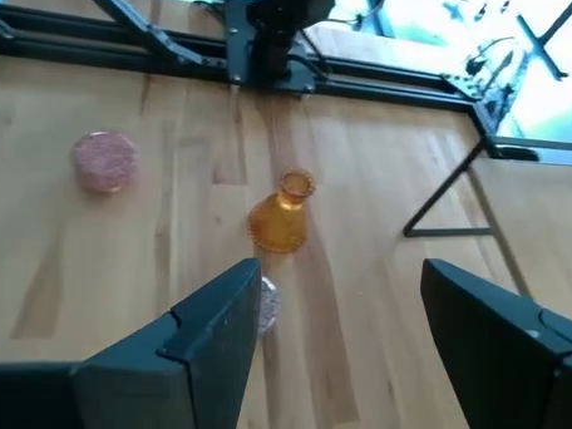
From where this photo was taken, how far away is the amber flask-shaped candle stick holder? Measure in millimeters.
Around 451mm.

What's the minimum gripper opening that fits around the amber flask-shaped candle stick holder? Measure in millimeters.
Around 55mm.

